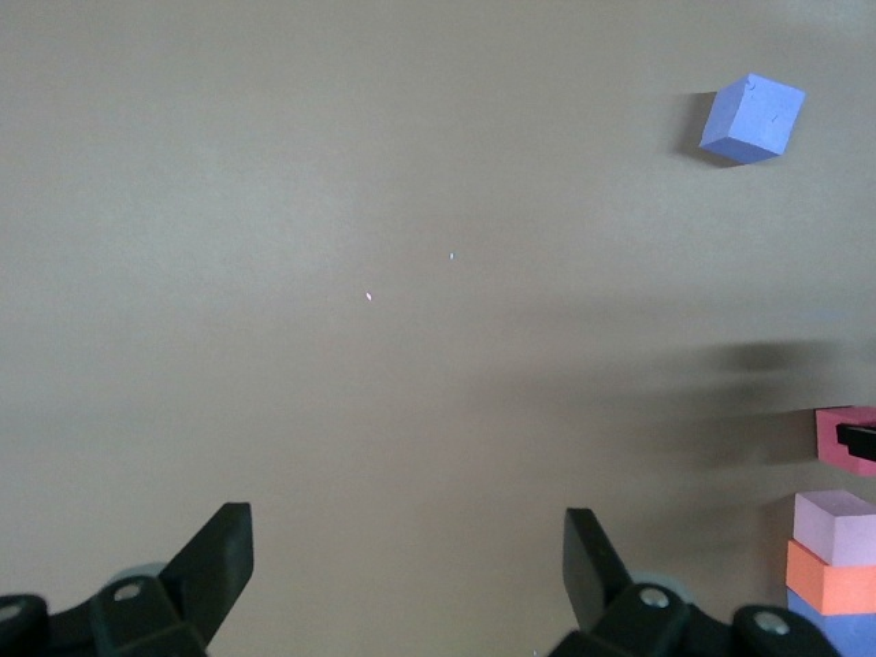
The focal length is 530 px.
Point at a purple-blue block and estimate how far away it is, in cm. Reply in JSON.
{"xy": [756, 110], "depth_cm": 51.1}
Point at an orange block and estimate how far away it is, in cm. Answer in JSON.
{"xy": [835, 589], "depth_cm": 57.3}
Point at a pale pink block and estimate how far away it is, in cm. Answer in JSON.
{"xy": [835, 523], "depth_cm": 56.3}
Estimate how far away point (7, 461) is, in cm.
59.8
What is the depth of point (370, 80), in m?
0.55
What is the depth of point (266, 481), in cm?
61.1
